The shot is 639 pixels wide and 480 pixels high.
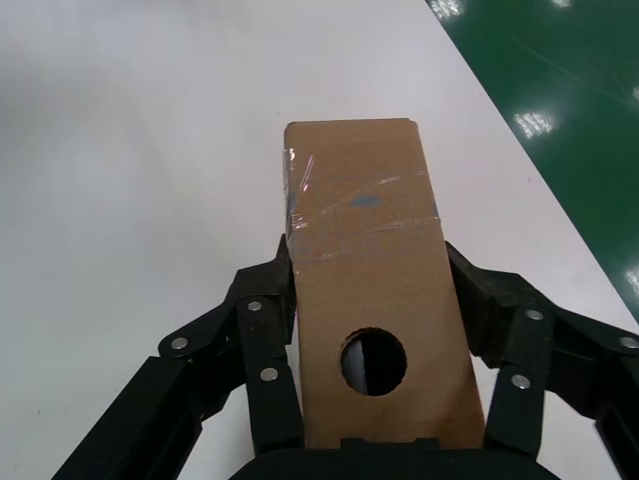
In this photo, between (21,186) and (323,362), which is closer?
(323,362)

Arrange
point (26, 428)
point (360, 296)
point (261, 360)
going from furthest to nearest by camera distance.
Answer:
point (26, 428)
point (360, 296)
point (261, 360)

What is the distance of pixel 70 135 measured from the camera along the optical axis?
1.319 ft

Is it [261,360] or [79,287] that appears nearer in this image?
[261,360]

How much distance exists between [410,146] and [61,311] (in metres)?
0.300

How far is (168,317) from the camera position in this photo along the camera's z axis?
34.1cm

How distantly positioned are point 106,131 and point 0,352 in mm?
203

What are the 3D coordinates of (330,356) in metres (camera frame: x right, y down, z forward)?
(0.003, 0.033, 0.124)

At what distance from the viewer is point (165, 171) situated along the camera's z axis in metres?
0.393

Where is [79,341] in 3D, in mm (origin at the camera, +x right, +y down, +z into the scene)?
(-176, 75, 326)

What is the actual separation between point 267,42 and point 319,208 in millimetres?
399

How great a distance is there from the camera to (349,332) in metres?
0.128

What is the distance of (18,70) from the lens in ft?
1.411

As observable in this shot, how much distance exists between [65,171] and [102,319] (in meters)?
0.142

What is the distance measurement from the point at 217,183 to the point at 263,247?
0.075 meters

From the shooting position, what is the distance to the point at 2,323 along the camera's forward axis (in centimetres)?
32.6

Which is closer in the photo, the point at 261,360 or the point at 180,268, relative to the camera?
the point at 261,360

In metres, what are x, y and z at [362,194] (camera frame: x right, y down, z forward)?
(0.015, -0.015, 0.148)

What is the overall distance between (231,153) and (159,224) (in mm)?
94

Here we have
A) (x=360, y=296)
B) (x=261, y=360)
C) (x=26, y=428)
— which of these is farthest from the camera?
(x=26, y=428)

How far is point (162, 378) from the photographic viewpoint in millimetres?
94

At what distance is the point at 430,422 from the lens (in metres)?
0.117

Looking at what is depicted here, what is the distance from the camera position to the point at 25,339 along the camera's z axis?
322 mm
